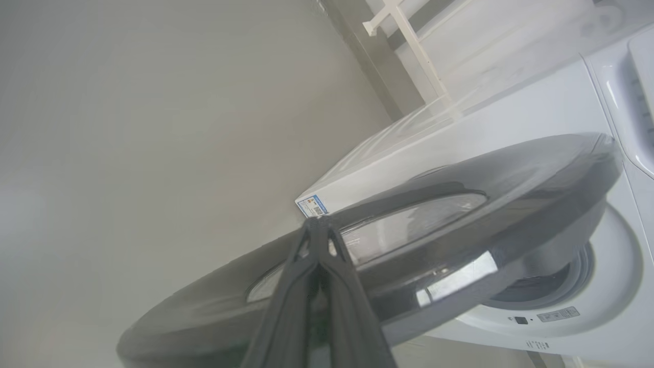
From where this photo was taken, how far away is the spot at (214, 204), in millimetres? 639 mm
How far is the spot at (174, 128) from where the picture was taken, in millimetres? 632 mm
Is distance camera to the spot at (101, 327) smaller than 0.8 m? yes
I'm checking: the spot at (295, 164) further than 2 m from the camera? no
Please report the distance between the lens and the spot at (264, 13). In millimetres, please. 870 mm
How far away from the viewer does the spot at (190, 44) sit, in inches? 27.7 in
